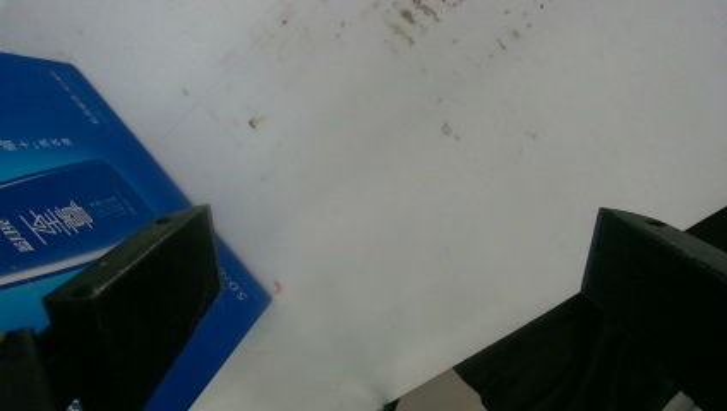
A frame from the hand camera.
Input: Range to the point at (x=307, y=300)? Use a full sentence.
Output: In camera coordinates, the point at (x=307, y=300) has a depth of 31.4cm.
Input: I'd like the distance from the camera to the point at (x=474, y=334). Use a full sentence.
Output: The point at (x=474, y=334) lies at roughly 30.3cm from the camera.
Input: is the point at (x=270, y=50) more distant from the lens than the point at (x=304, y=339)
Return a boolean.
Output: False
Input: In this picture, how far from the camera is the point at (x=412, y=199)? Use a full sentence.
Output: The z-distance from the camera to the point at (x=412, y=199) is 28.1cm.
